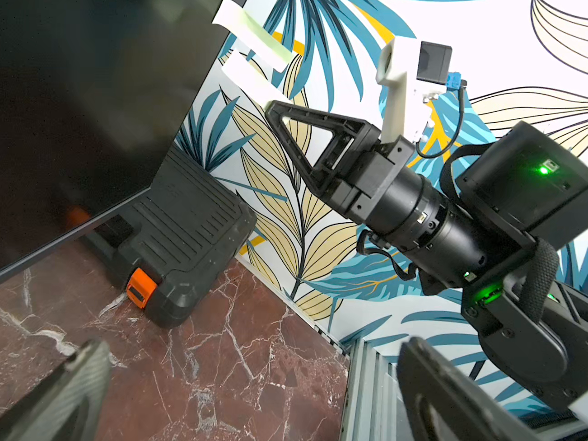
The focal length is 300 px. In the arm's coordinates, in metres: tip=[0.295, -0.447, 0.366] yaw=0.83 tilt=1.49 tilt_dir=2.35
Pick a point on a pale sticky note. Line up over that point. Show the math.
Pale sticky note: pixel (231, 16)
Spot straight below the gripper: below the picture
Error right in the picture ≈ -0.047 m
Error up in the picture ≈ 0.208 m
Picture right, in the arm's axes = (cos(yaw), sin(yaw)) = (cos(0.83), sin(0.83)) = (0.675, 0.738)
Picture up, in the arm's axes = (-sin(yaw), cos(yaw)) = (-0.738, 0.675)
Move = error right · picture right + error up · picture up = -0.047 · (0.675, 0.738) + 0.208 · (-0.738, 0.675) = (-0.185, 0.106) m
Target = tip + move = (0.295, -0.447) + (-0.185, 0.106) = (0.110, -0.341) m
Length of the move = √((-0.185)² + 0.106²) = 0.213 m
Lined up before moving (within 0.02 m)? 0.213 ≥ 0.02, so no
